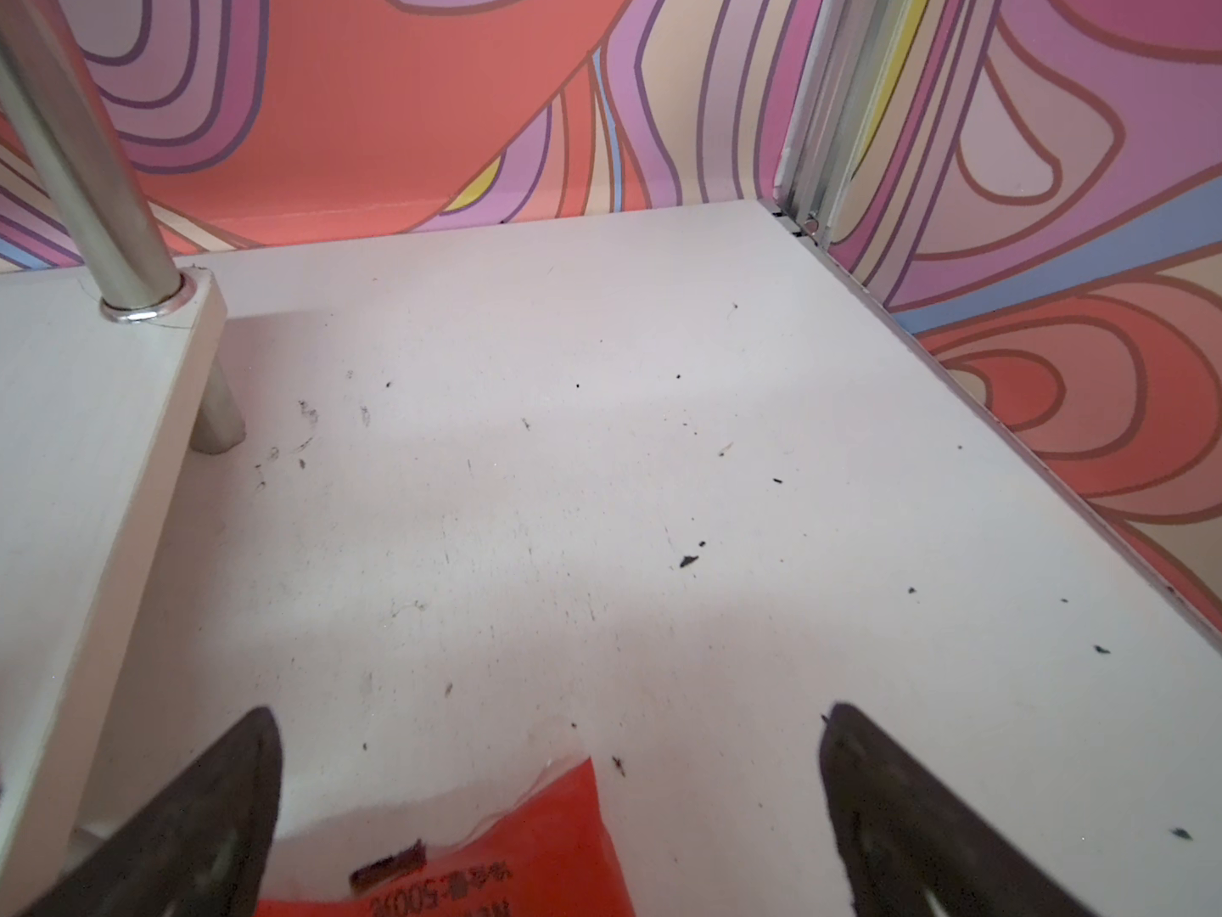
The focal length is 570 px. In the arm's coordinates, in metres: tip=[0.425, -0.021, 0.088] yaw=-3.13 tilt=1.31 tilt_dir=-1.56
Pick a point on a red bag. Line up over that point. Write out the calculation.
Red bag: pixel (537, 871)
Spot straight below the gripper: (538, 842)
Gap right in the image ≈ 0.000 m
Gap up in the image ≈ -0.005 m
Image right, in the arm's axes = (cos(yaw), sin(yaw)) = (cos(-3.13), sin(-3.13)) = (-1.000, -0.012)
Image up, in the arm's axes = (-sin(yaw), cos(yaw)) = (0.012, -1.000)
Move = gap right × image right + gap up × image up = 0.000 × (-1.000, -0.012) + (-0.005) × (0.012, -1.000) = (0.000, 0.005) m
Goal = tip + move = (0.425, -0.021) + (0.000, 0.005) = (0.425, -0.016) m
Length of the move = √(0.000² + 0.005²) = 0.005 m
Lined up before moving (within 0.02 m)? 0.005 < 0.02, so yes
